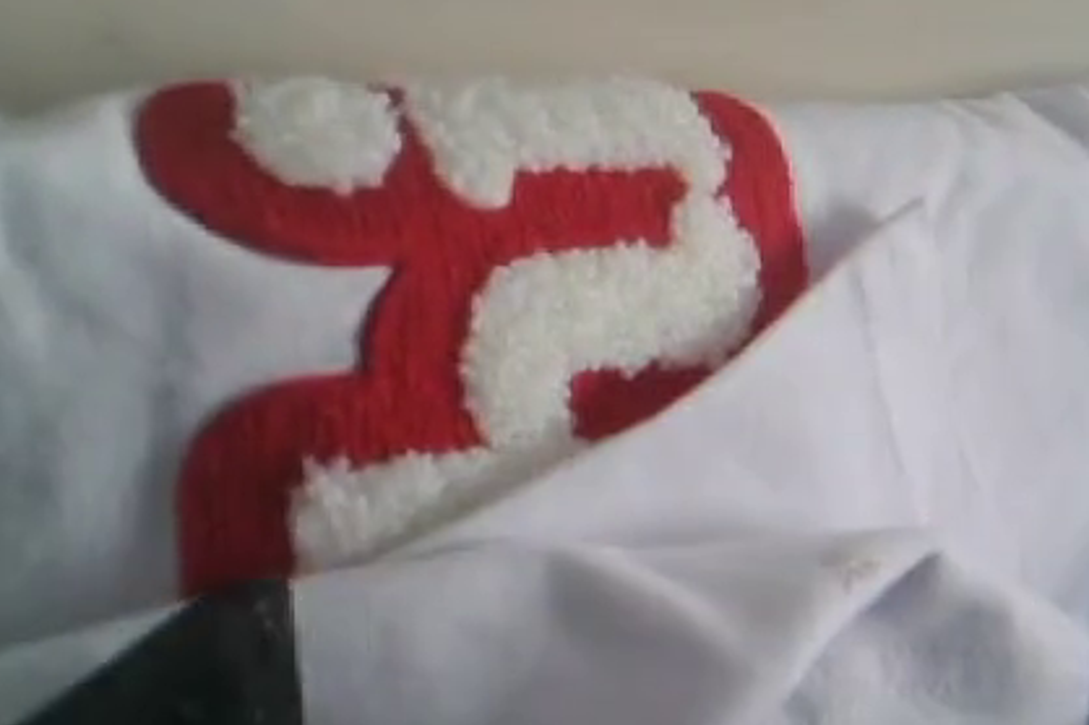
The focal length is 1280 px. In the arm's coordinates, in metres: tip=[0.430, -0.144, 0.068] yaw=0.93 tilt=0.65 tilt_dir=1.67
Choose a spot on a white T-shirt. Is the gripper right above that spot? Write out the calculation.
White T-shirt: pixel (725, 676)
Spot straight below the gripper: (541, 614)
Error right in the image ≈ 0.023 m
Error up in the image ≈ -0.008 m
Image right, in the arm's axes = (cos(yaw), sin(yaw)) = (cos(0.93), sin(0.93)) = (0.598, 0.802)
Image up, in the arm's axes = (-sin(yaw), cos(yaw)) = (-0.802, 0.598)
Move = error right × image right + error up × image up = 0.023 × (0.598, 0.802) + (-0.008) × (-0.802, 0.598) = (0.020, 0.014) m
New position = tip + move = (0.430, -0.144) + (0.020, 0.014) = (0.450, -0.130) m
Length of the move = √(0.020² + 0.014²) = 0.024 m
Lined up (within 0.02 m)? 0.024 ≥ 0.02, so no
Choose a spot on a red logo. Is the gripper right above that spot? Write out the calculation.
Red logo: pixel (478, 298)
Spot straight below the gripper: (541, 614)
Error right in the image ≈ -0.006 m
Error up in the image ≈ 0.039 m
Image right, in the arm's axes = (cos(yaw), sin(yaw)) = (cos(0.93), sin(0.93)) = (0.598, 0.802)
Image up, in the arm's axes = (-sin(yaw), cos(yaw)) = (-0.802, 0.598)
Move = error right × image right + error up × image up = -0.006 × (0.598, 0.802) + 0.039 × (-0.802, 0.598) = (-0.035, 0.019) m
New position = tip + move = (0.430, -0.144) + (-0.035, 0.019) = (0.395, -0.125) m
Length of the move = √((-0.035)² + 0.019²) = 0.040 m
Lined up (within 0.02 m)? 0.040 ≥ 0.02, so no
